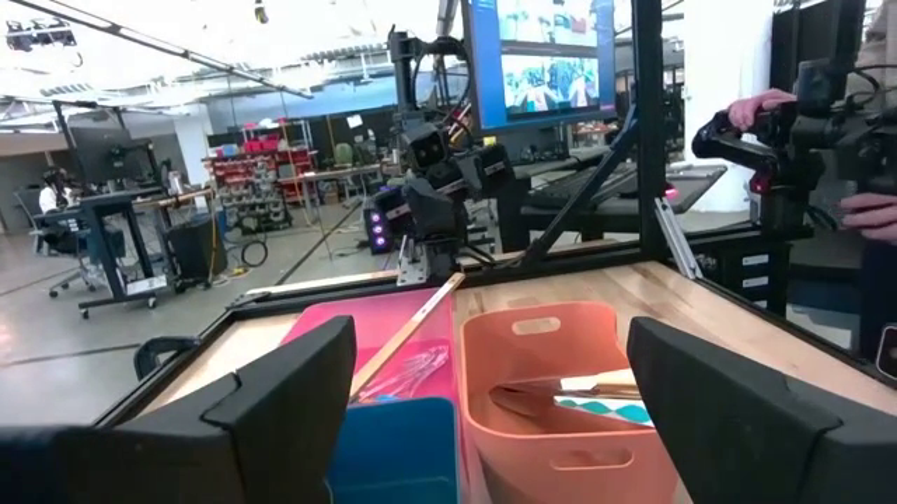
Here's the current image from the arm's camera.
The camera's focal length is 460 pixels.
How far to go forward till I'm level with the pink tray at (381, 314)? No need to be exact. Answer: Approximately 0.38m.
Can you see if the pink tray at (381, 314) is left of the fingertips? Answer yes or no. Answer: Yes.
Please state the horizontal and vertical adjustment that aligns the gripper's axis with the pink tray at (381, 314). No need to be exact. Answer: Left: 0.09m, then down: 0.19m.
